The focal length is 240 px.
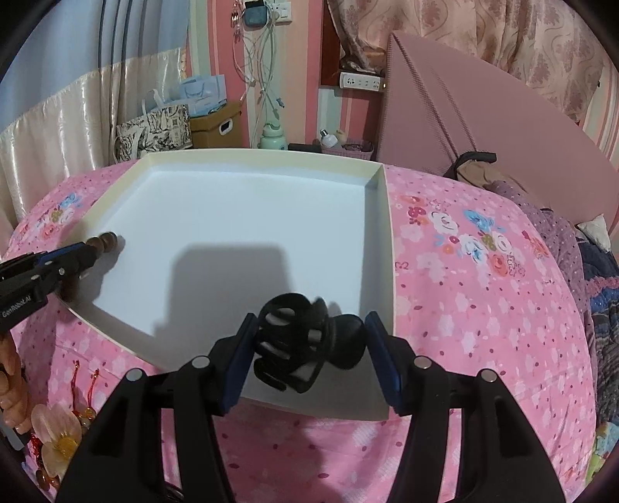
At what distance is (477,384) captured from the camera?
0.056 meters

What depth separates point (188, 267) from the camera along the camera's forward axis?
185mm

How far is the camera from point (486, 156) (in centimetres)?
65.0

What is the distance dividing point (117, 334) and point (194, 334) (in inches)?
2.91

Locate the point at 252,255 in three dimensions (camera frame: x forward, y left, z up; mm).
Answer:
(196, 48, -1)

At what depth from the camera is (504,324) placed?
0.480 ft

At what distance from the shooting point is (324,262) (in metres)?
0.194

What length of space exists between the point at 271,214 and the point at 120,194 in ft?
0.714

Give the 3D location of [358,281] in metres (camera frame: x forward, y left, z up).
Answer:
(0.182, -0.037, -0.021)

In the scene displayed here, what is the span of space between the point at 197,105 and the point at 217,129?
113 mm

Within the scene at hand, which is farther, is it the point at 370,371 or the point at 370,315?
the point at 370,371

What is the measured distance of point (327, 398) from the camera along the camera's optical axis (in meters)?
0.124

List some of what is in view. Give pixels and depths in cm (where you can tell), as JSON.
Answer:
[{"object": "flower-shaped hair clip", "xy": [58, 437]}, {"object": "pink floral bedspread", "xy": [464, 310], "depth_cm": 15.5}, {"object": "shallow white tray", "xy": [381, 248], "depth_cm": 18.1}]

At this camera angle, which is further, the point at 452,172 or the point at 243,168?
the point at 452,172

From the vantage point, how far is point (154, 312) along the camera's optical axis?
155 mm

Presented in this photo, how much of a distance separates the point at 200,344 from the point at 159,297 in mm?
58

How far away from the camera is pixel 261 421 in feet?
0.374

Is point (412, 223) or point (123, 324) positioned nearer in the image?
point (123, 324)
